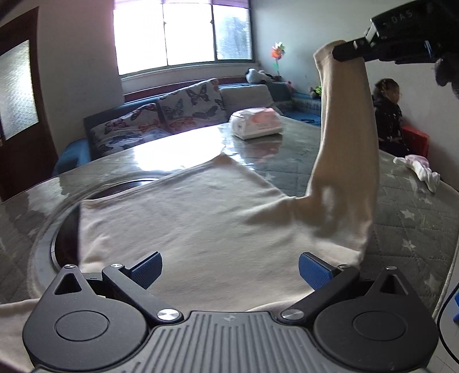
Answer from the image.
> Looking at this photo, what's the depth of the quilted table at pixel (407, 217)? Report lengths in inches. Roughly is fine. Digits only.
9
> In the real world, how long is the white tissue pack? Report lengths in inches. Roughly is fine. Digits only.
5
> i need the depth for the person
Report lengths in inches. Roughly is fine. Digits only.
44
